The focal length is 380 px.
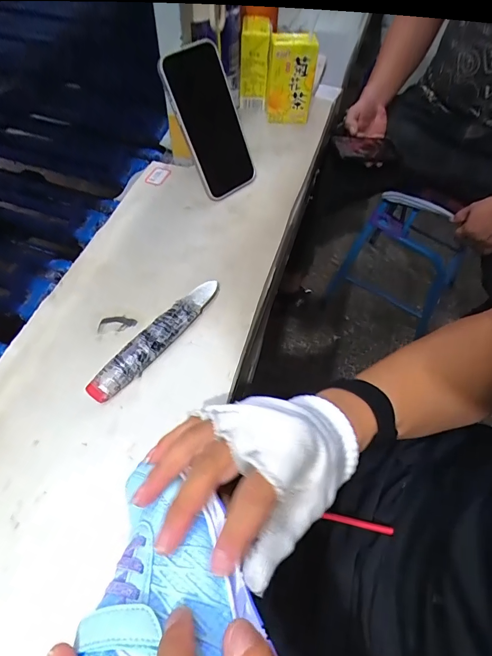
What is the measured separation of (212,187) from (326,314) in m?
0.85

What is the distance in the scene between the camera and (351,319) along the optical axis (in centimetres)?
130.0

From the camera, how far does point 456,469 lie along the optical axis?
34.6 cm

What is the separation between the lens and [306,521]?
24.5cm

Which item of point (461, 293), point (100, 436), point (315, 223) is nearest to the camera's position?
point (100, 436)

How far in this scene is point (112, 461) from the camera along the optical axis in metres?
0.32

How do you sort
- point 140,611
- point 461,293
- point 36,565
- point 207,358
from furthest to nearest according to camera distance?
point 461,293 → point 207,358 → point 36,565 → point 140,611

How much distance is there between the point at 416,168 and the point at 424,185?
87 millimetres

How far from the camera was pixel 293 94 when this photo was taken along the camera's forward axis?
58.5cm

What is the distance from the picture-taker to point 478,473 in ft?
1.05

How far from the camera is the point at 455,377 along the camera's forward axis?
34.0 cm

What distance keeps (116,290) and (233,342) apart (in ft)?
0.48

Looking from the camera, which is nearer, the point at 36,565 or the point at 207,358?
the point at 36,565

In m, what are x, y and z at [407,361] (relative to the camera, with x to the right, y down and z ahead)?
(0.149, 0.031, 0.352)

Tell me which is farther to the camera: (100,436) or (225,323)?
(225,323)

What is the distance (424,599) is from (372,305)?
1.12m

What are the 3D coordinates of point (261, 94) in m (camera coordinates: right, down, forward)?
(0.025, -0.370, 0.602)

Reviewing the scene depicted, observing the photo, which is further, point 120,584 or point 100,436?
point 100,436

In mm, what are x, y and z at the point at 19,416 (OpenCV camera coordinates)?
(-203, 80, 336)

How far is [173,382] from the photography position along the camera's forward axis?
0.36 meters

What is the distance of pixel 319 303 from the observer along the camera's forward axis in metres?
1.25

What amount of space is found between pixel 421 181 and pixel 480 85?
200 mm

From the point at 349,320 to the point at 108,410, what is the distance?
107.5 centimetres
